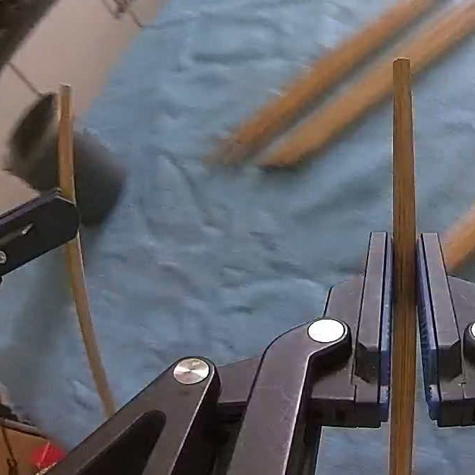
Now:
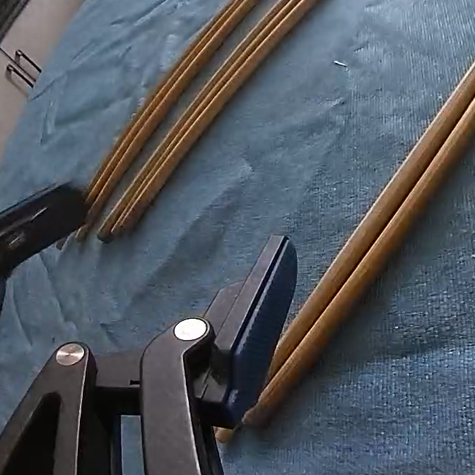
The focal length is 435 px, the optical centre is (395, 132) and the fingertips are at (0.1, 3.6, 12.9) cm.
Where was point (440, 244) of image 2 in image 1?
out of view
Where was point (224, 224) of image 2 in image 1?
[384, 180]
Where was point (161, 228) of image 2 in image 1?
[325, 172]
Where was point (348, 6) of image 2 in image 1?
out of view
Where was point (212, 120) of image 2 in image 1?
[377, 102]
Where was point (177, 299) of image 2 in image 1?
[340, 224]
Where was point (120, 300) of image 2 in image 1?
[278, 217]
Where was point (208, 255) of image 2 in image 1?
[370, 199]
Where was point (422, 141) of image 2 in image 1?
out of view
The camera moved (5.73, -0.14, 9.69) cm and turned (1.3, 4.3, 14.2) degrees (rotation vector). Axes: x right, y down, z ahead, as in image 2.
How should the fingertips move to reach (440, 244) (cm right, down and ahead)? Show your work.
Match in image 1: out of view, so can't triangulate
Depth by eye ≈ 14.3 cm
Right of the camera = (x - centre x) × depth / focal length = (440 - 395) × 14.3 / 435 = 1.5 cm
Down from the camera = (y - centre y) × depth / focal length = (244 - 132) × 14.3 / 435 = 3.7 cm
Offset = (right, down, depth) - fingertips = (1.5, 3.7, 14.3) - (0.1, 3.6, 12.9) = (1.4, 0.1, 1.4) cm
Is that point where the fingertips would close? maybe
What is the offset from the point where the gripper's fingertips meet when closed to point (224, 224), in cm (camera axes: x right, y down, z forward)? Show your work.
Match in image 1: (384, 180)
Lens distortion: too large to triangulate
Depth by eye ≈ 18.0 cm
Right of the camera ≈ -7.6 cm
Down from the camera ≈ 4.1 cm
Offset = (right, down, depth) - fingertips = (-7.6, 4.1, 18.0) - (0.1, 3.6, 12.9) = (-7.7, 0.5, 5.1) cm
Is that point where the fingertips would close? no
